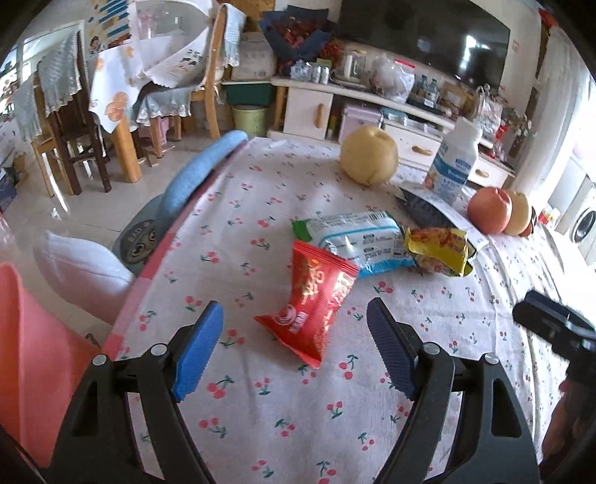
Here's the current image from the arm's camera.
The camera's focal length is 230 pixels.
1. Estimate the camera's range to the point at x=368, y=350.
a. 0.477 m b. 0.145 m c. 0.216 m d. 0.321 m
b. 0.145 m
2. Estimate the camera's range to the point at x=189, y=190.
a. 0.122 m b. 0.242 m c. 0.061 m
b. 0.242 m
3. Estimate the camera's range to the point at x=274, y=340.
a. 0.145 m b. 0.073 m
a. 0.145 m
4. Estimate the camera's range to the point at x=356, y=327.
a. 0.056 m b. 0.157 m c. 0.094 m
b. 0.157 m
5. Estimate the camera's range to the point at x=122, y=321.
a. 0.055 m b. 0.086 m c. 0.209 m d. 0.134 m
d. 0.134 m
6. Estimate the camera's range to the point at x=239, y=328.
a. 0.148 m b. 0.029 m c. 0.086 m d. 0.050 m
a. 0.148 m
